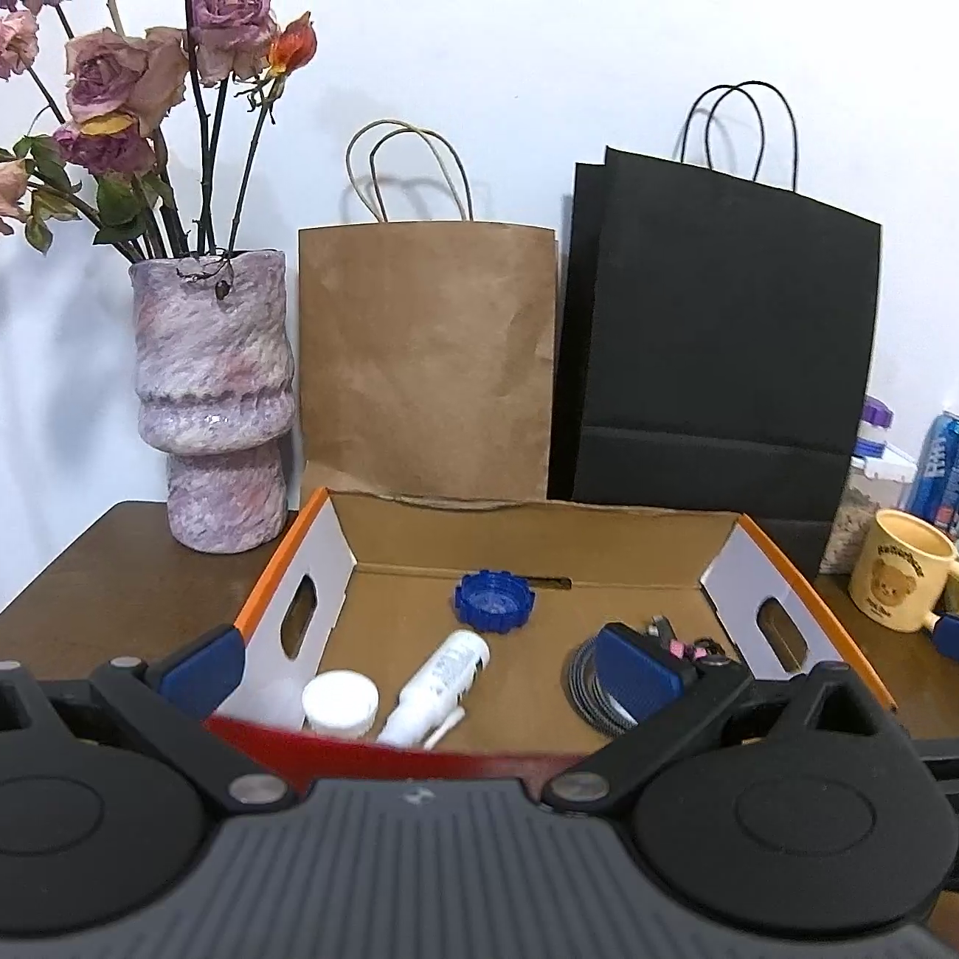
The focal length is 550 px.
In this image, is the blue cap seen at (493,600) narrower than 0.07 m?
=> yes
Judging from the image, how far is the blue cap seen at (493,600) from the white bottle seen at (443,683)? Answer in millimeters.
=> 96 mm
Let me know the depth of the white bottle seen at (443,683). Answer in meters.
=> 0.278 m
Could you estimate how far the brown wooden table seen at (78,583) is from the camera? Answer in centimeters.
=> 38.3 cm
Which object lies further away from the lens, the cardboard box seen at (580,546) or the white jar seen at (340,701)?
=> the cardboard box
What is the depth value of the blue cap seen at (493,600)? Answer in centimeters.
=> 36.2 cm
